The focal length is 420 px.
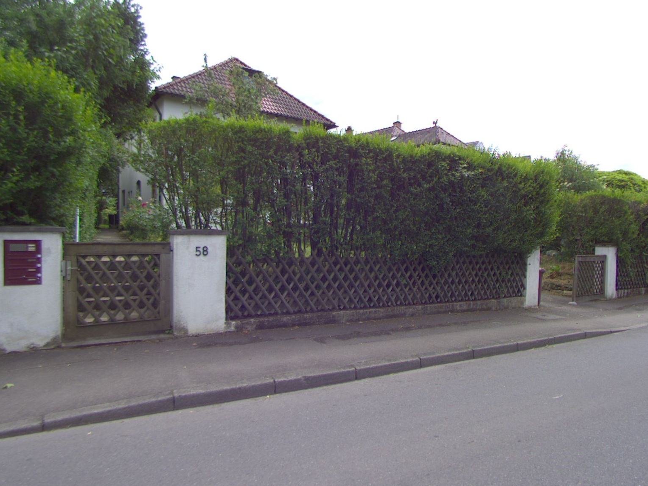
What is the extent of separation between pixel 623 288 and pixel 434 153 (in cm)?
955

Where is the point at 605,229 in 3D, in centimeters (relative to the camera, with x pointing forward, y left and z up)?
(1213, -815, 37)

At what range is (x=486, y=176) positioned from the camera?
8.37m

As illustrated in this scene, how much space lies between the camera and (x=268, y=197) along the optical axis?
6.10 meters

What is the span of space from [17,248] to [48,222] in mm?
803

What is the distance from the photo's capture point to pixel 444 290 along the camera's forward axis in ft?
27.4

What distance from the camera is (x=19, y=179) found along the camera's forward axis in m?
4.69

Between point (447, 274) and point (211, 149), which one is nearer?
point (211, 149)

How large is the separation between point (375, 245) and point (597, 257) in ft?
26.2

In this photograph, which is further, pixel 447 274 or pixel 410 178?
pixel 447 274

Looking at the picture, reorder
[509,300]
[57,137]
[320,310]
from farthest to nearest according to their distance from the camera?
[509,300], [320,310], [57,137]

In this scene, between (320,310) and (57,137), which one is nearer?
(57,137)

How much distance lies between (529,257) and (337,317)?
212 inches

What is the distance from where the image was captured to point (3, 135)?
457 centimetres

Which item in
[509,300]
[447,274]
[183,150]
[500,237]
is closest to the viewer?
[183,150]

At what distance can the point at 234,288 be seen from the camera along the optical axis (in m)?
5.96

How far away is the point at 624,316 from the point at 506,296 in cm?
300

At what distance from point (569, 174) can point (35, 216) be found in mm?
16924

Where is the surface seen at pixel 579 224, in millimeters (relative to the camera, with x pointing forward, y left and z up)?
(12475, -7609, 517)

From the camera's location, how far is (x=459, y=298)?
8.52 metres

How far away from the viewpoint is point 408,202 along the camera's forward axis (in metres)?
7.34

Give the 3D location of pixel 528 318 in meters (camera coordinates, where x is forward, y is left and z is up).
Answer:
(9.11, -4.46, -1.58)

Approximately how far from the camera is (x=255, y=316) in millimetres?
6277
